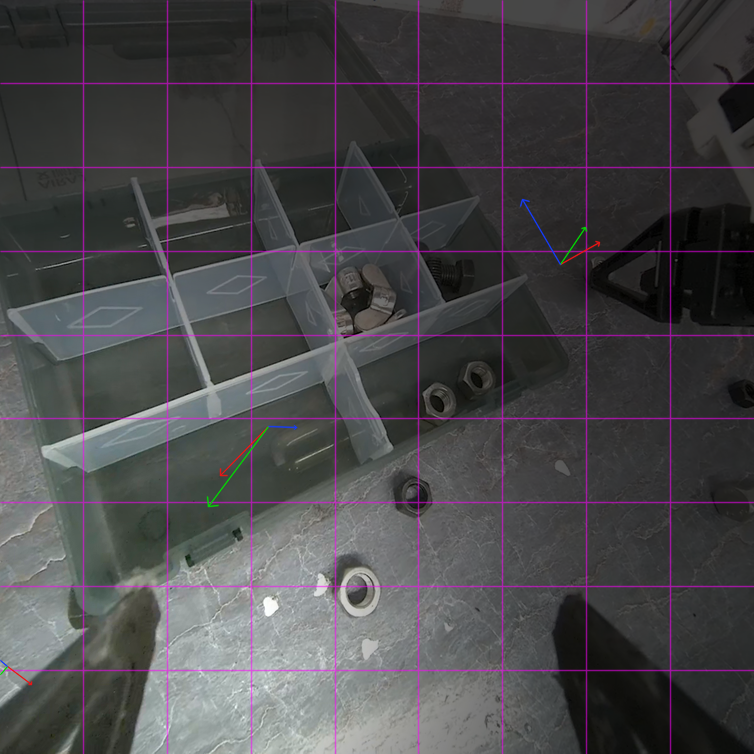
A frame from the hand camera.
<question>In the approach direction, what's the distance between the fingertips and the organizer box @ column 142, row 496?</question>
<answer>11.8 cm</answer>
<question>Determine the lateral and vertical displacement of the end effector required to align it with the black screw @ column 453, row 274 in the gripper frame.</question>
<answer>8.0 cm to the right / 0.5 cm up</answer>
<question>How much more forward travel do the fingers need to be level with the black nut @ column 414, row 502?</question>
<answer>14.3 cm</answer>
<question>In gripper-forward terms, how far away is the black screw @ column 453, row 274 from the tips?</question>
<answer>25.9 cm</answer>
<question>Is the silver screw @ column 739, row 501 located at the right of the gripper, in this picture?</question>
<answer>Yep</answer>
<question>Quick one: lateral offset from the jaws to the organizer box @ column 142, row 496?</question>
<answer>11.5 cm to the left</answer>
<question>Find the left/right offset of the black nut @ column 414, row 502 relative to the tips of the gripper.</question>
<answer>4.0 cm to the right</answer>
